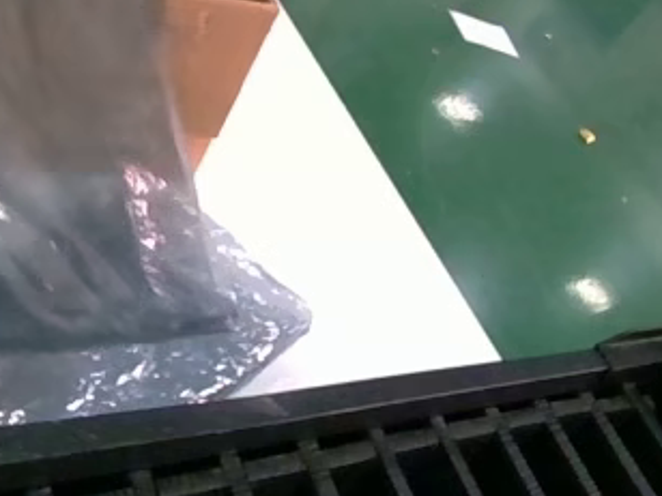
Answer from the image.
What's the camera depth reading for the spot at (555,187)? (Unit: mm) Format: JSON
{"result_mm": 2507}

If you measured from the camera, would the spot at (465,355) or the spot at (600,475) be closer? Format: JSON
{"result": "spot at (600,475)"}

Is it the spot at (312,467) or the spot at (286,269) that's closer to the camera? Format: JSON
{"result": "spot at (312,467)"}

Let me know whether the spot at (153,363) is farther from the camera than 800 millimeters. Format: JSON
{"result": false}

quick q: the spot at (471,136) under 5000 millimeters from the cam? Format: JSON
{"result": true}

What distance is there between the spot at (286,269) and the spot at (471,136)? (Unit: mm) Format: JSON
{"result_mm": 1942}

